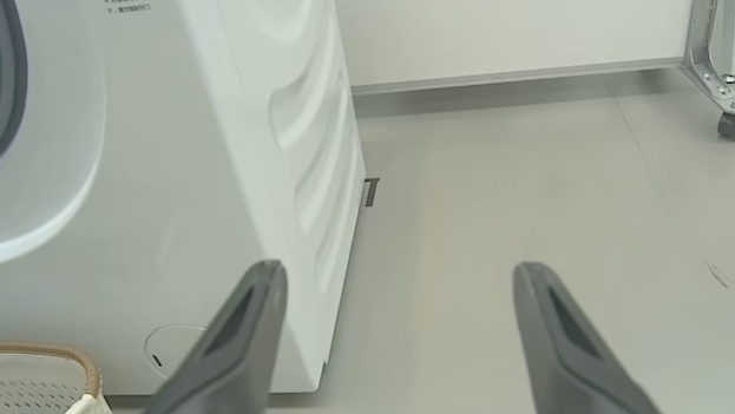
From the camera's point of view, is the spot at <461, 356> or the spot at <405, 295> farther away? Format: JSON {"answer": "spot at <405, 295>"}
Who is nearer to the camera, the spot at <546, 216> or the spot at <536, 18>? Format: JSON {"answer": "spot at <546, 216>"}
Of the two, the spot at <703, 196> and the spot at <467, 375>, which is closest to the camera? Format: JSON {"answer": "spot at <467, 375>"}
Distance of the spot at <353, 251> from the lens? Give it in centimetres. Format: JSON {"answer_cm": 82.9}
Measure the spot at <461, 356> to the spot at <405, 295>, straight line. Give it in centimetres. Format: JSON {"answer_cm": 12.8}
